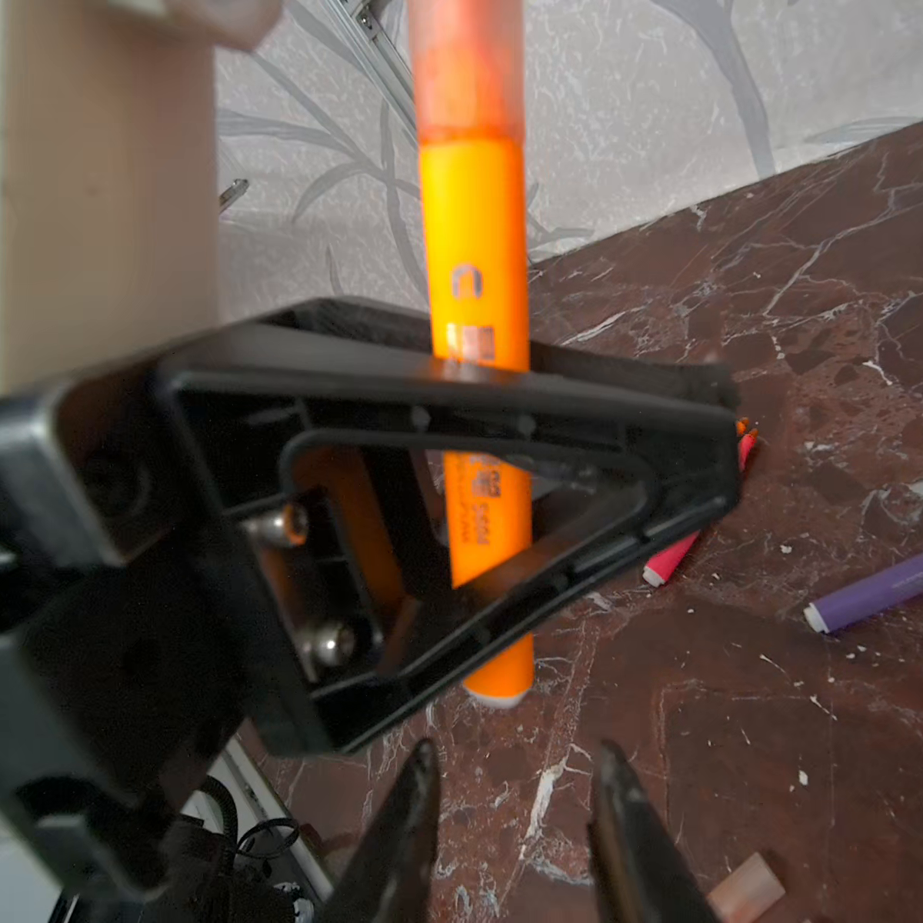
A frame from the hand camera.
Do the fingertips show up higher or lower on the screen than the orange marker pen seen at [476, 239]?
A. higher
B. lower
B. lower
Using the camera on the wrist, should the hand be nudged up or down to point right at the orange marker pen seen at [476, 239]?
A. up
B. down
A. up
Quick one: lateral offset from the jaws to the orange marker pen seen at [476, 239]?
Left: 0.003 m
